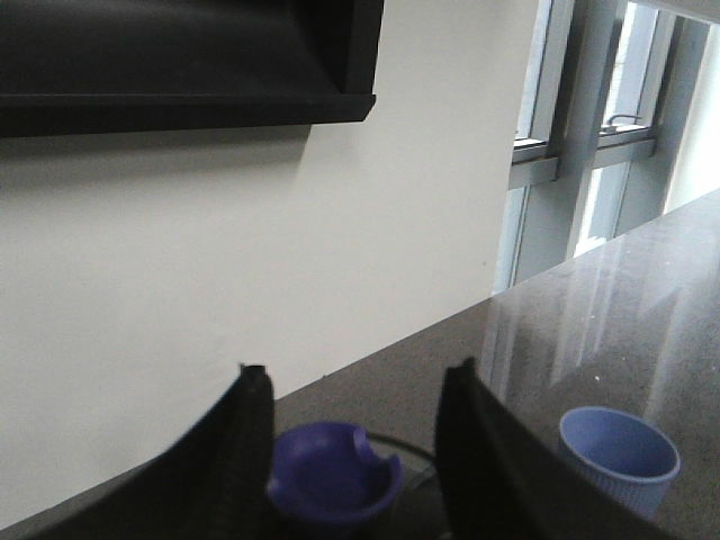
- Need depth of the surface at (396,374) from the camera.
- Approx. 65.3 cm
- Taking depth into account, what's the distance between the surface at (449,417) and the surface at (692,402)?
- Approx. 68.3 cm
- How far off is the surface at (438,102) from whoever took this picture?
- Approx. 64.0 cm
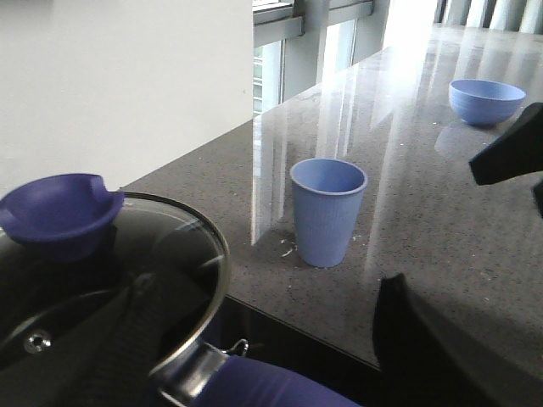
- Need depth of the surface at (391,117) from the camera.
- Approx. 91.1 cm
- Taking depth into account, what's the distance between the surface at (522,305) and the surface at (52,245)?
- Approx. 44.8 cm
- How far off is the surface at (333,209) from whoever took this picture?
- Approx. 42.2 cm
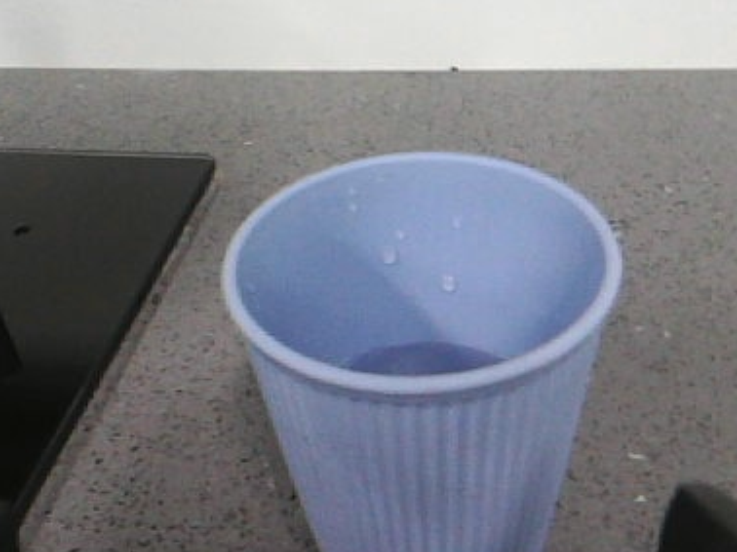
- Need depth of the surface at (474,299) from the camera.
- Approx. 23.8 cm
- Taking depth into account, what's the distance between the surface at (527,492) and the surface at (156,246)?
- Approx. 23.0 cm
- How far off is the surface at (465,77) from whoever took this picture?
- Approx. 49.5 cm
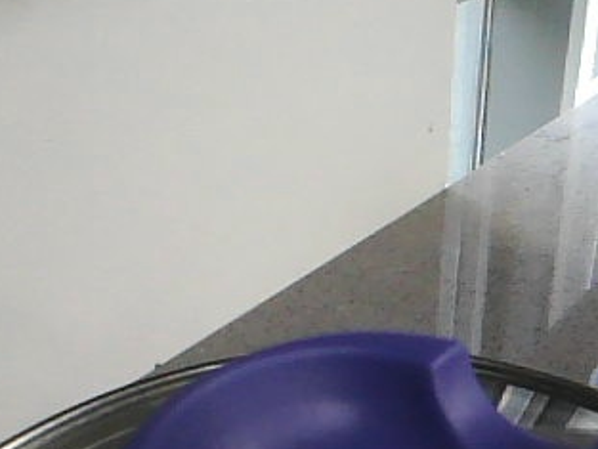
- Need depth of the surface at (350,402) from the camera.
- Approx. 12.2 cm
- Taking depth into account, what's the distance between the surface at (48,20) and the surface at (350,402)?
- Approx. 38.5 cm
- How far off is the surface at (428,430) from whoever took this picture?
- Approx. 11.8 cm
